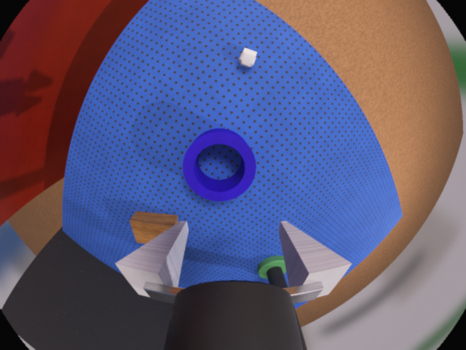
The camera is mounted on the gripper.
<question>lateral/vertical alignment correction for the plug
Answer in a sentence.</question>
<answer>Move the gripper 2.2 cm right and 17.8 cm up.</answer>
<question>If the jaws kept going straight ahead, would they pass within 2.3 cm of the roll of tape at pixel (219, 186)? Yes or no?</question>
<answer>No</answer>
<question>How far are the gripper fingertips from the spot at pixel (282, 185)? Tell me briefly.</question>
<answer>Approximately 20.5 cm.</answer>
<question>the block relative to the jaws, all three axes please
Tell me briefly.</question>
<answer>16.1 cm left, 10.7 cm down and 11.5 cm forward.</answer>
